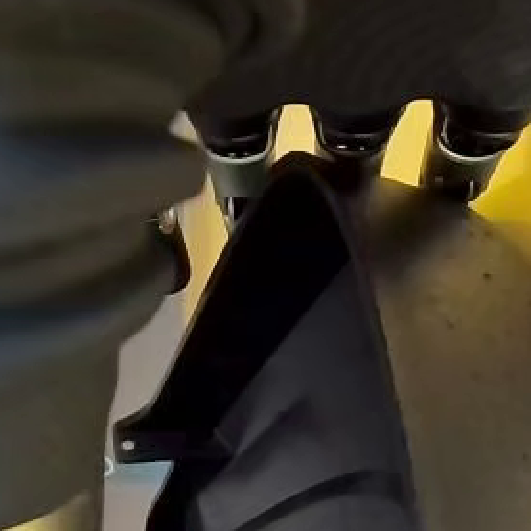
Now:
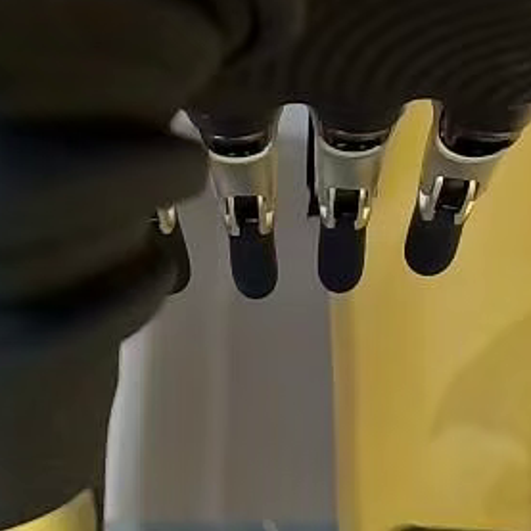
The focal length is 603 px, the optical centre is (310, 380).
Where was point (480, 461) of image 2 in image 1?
hidden
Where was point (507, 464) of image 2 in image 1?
hidden
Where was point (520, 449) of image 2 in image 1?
hidden
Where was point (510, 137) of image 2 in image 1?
on the gripper
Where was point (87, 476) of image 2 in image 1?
on the gripper
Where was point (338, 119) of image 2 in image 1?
on the gripper
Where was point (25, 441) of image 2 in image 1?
on the gripper
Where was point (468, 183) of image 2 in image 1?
on the gripper
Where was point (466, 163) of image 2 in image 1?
on the gripper
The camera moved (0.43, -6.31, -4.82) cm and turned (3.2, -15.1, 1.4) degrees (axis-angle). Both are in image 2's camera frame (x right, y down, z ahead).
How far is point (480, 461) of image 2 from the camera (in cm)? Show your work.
Same point in image 1: hidden, so can't triangulate
Depth ≈ 21.3 cm
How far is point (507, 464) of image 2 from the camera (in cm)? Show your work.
Same point in image 1: hidden, so can't triangulate
Depth ≈ 19.9 cm
